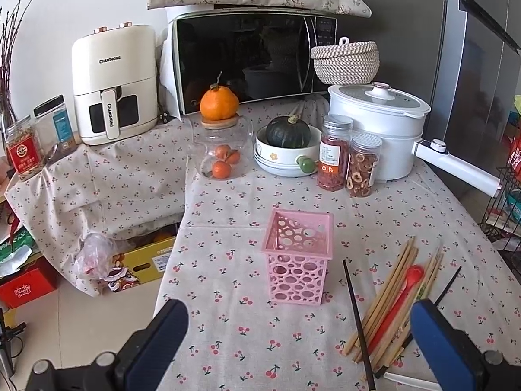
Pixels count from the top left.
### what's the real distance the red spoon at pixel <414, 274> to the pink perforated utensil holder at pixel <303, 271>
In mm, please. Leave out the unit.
189

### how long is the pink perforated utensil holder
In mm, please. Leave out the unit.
119

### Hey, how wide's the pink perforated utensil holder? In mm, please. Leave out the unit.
68

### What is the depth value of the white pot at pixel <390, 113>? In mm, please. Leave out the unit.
450

